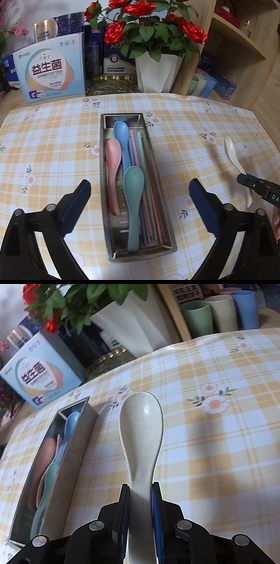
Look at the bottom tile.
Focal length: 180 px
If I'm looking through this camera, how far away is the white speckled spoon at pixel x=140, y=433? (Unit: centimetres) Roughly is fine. 14 cm.
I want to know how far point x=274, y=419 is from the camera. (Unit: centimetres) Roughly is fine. 18 cm.
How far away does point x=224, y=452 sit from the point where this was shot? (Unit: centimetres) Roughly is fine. 19 cm.
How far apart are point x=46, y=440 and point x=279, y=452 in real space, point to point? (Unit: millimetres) 372 mm.
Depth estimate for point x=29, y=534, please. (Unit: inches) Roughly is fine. 9 in.
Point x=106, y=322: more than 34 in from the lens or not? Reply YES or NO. NO.
